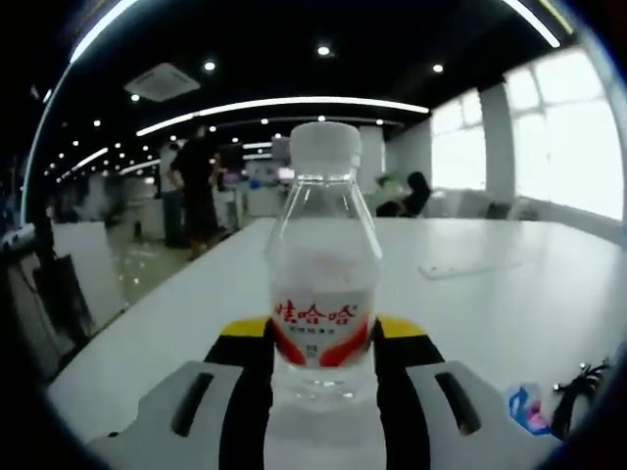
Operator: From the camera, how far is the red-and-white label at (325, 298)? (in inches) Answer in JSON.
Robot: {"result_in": 3.0}
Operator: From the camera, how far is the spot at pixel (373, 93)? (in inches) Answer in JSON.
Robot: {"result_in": 137.4}
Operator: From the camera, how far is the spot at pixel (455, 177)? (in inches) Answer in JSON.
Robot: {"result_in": 125.4}
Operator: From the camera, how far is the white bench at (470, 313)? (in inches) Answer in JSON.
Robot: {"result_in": 7.8}
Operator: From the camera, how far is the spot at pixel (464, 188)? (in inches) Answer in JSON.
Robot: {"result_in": 115.6}
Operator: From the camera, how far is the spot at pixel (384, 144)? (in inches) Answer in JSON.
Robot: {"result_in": 204.8}
